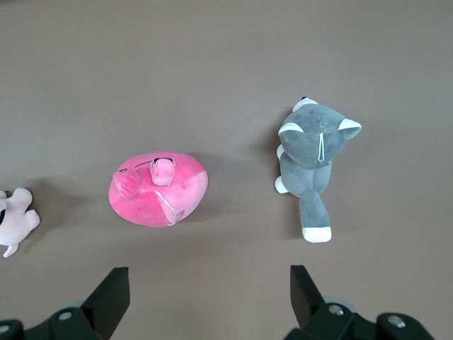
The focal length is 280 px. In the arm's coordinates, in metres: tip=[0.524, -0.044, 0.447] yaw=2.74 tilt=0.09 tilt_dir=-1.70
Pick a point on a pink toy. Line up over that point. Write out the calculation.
Pink toy: pixel (158, 187)
Spot straight below the gripper: (226, 191)
Error right in the picture ≈ -0.110 m
Error up in the picture ≈ 0.025 m
Picture right, in the arm's axes = (cos(yaw), sin(yaw)) = (cos(2.74), sin(2.74)) = (-0.920, 0.391)
Picture up, in the arm's axes = (-sin(yaw), cos(yaw)) = (-0.391, -0.920)
Move = error right × picture right + error up × picture up = -0.110 × (-0.920, 0.391) + 0.025 × (-0.391, -0.920) = (0.091, -0.066) m
New position = tip + move = (0.524, -0.044) + (0.091, -0.066) = (0.615, -0.110) m
Length of the move = √(0.091² + (-0.066)²) = 0.112 m
Lined up already (within 0.02 m)? 0.112 ≥ 0.02, so no
